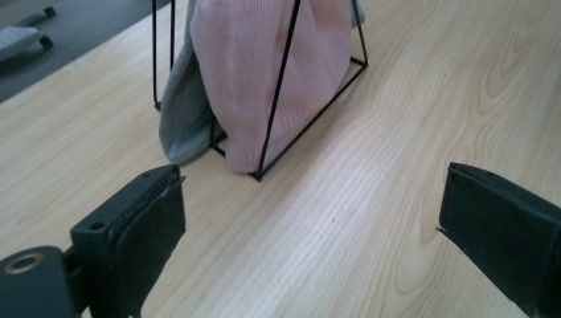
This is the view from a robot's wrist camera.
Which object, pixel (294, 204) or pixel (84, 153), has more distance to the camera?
pixel (84, 153)
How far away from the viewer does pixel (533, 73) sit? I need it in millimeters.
308 mm
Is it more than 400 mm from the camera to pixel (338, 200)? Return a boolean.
false
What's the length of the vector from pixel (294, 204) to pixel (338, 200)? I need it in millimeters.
37 mm
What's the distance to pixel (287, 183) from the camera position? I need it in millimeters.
257 mm
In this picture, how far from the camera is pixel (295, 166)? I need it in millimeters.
267 mm
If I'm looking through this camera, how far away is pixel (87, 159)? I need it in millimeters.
290 mm
